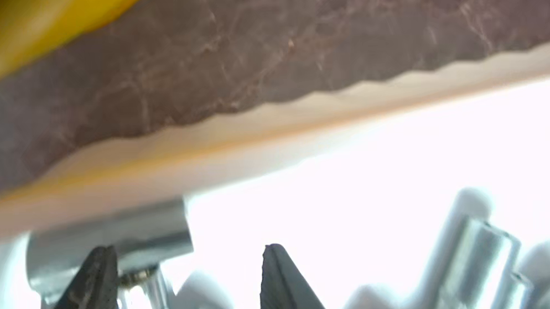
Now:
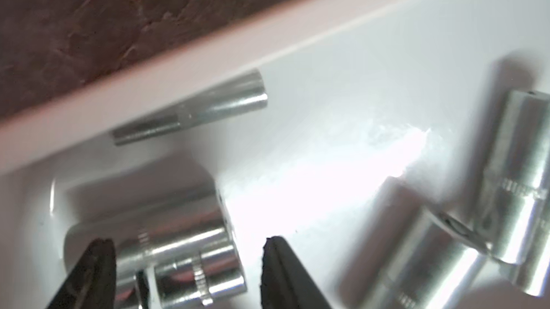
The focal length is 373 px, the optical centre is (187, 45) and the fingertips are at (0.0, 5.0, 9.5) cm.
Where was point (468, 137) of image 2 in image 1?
[430, 255]
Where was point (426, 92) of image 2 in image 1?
[396, 214]
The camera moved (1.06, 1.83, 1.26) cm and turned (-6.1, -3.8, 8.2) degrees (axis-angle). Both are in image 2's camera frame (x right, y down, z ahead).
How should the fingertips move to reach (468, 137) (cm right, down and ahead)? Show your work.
Same point in image 1: (430, 255)
Lens distortion: small, but non-square pixels can throw off triangulation
Depth ≈ 11.8 cm
Right of the camera ≈ 8.9 cm
Down from the camera ≈ 2.7 cm
Offset = (right, down, depth) - fingertips = (8.9, 2.7, 11.8) - (0.0, 5.0, 9.5) = (8.9, -2.3, 2.3) cm
Is that point where the fingertips would close? no
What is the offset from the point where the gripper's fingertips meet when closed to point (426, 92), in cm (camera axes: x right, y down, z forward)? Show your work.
Same point in image 1: (396, 214)
Lens distortion: small, but non-square pixels can throw off triangulation
Depth ≈ 11.5 cm
Right of the camera = (x - centre x) * depth / focal length = (426 - 187) * 11.5 / 373 = 7.4 cm
Down from the camera = (y - centre y) * depth / focal length = (92 - 45) * 11.5 / 373 = 1.4 cm
Offset = (right, down, depth) - fingertips = (7.4, 1.4, 11.5) - (0.0, 5.0, 9.5) = (7.4, -3.6, 2.0) cm
Is that point where the fingertips would close? no
